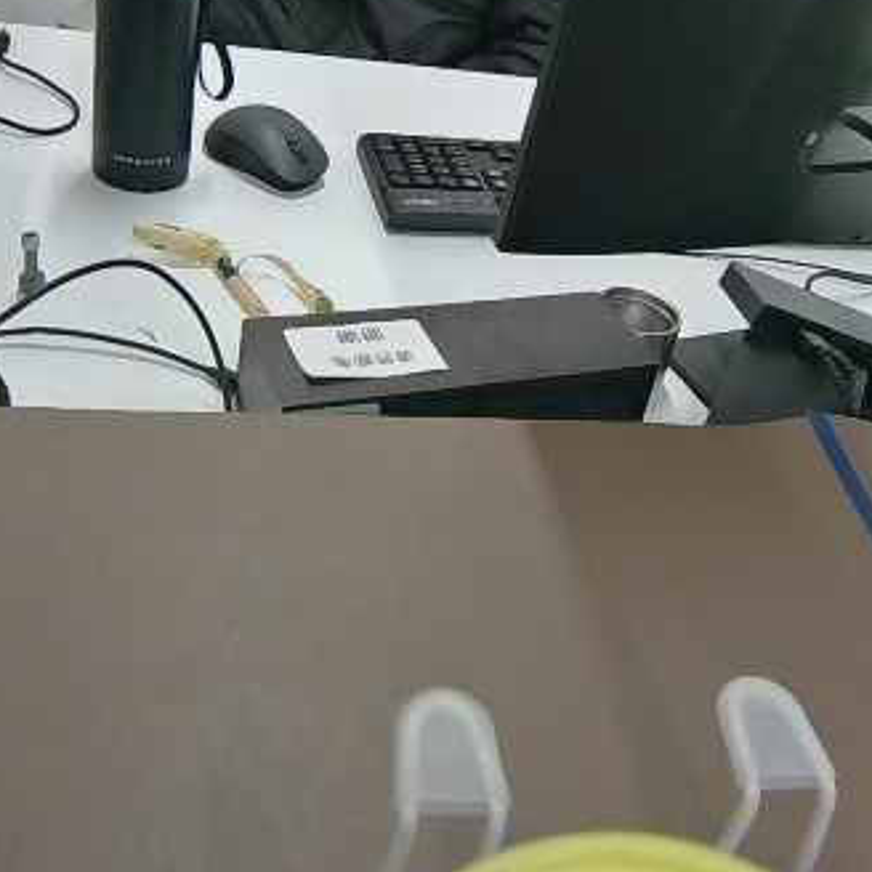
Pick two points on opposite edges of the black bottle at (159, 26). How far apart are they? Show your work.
Actual size ≈ 6.7 cm
Opposite edges: (97, 25), (198, 27)
Apparent size = √((198 − 97)² + (27 − 25)²) = 101 px
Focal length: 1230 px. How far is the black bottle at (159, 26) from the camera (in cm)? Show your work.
Depth = focal length × actual size ÷ apparent size = 1230 × 6.7 ÷ 101 = 81.6 cm
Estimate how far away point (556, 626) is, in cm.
47.5
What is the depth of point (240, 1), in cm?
140.5
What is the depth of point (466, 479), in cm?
53.6
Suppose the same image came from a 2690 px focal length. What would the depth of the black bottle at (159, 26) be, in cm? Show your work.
Depth = focal length × actual size ÷ apparent size = 2690 × 6.7 ÷ 101 = 178.4 cm
